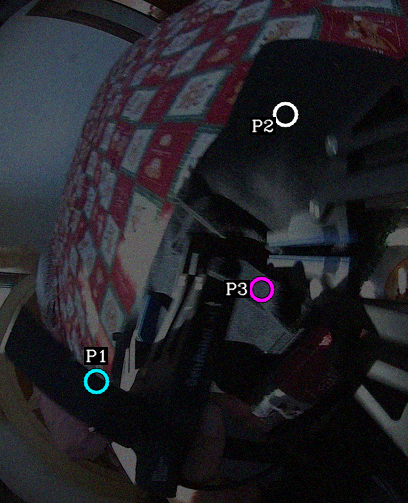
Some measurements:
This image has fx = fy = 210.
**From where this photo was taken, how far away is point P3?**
approximately 0.145 m

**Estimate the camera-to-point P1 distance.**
approximately 0.074 m

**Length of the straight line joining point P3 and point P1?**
approximately 0.120 m

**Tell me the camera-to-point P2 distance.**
approximately 0.114 m

